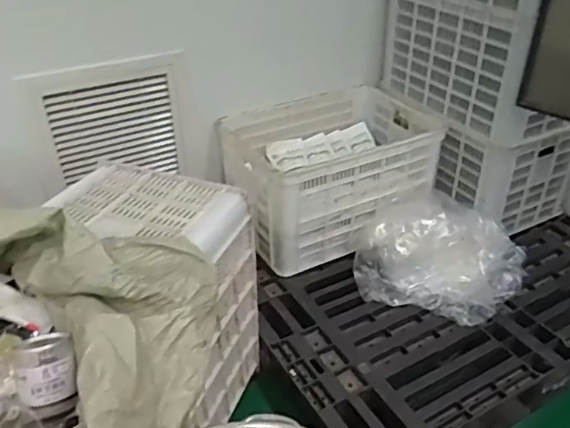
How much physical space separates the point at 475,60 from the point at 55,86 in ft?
3.474

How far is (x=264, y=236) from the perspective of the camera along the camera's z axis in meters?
1.570

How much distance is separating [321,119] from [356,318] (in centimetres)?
64.2

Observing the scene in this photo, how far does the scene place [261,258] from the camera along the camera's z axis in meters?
1.608

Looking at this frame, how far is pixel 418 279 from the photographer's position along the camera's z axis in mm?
1467

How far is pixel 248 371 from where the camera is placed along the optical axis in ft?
4.465

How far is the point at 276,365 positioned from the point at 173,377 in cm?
57.1

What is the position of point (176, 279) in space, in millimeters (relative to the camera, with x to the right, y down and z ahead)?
(-174, 105, 870)

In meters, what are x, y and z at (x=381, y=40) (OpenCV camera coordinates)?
(0.295, -0.530, 1.657)

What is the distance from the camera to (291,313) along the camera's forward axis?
143.8 cm

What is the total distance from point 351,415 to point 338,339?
21.1cm

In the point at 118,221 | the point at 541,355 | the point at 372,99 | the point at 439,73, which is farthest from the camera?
the point at 372,99

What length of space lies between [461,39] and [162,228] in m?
0.925

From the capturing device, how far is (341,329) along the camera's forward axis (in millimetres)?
1400

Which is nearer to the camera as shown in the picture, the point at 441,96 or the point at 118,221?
the point at 118,221

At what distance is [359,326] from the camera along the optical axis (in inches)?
55.45

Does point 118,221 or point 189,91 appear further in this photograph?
point 189,91

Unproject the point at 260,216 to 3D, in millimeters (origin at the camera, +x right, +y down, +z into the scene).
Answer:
(-69, 8, 1524)

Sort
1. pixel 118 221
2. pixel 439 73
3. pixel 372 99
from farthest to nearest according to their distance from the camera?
pixel 372 99 > pixel 439 73 > pixel 118 221

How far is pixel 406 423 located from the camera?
1174 millimetres

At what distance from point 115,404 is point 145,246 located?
1.180 feet

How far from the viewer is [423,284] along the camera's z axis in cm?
146.2

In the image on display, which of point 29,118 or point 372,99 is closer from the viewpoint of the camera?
point 29,118
